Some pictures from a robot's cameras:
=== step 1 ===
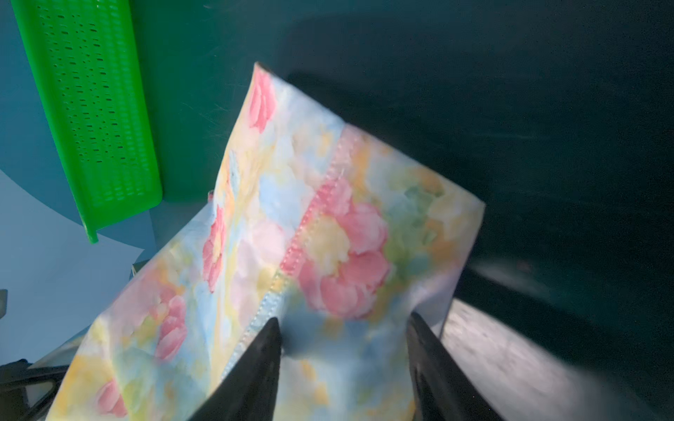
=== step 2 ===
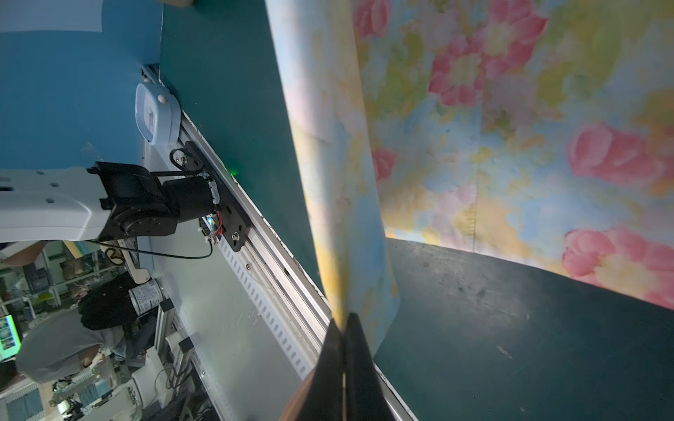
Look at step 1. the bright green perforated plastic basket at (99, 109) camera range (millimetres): 292
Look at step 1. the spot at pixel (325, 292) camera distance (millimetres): 91
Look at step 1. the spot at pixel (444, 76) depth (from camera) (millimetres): 86
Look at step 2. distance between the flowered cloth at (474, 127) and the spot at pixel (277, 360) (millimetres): 409
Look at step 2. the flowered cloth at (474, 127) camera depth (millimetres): 164
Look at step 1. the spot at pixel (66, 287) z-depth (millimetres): 494
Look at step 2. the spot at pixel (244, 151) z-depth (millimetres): 331
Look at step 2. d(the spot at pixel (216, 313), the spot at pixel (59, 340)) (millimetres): 2300
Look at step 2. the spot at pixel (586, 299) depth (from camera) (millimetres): 146
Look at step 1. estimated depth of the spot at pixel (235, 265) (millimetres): 120
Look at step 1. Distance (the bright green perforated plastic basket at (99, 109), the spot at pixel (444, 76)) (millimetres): 399
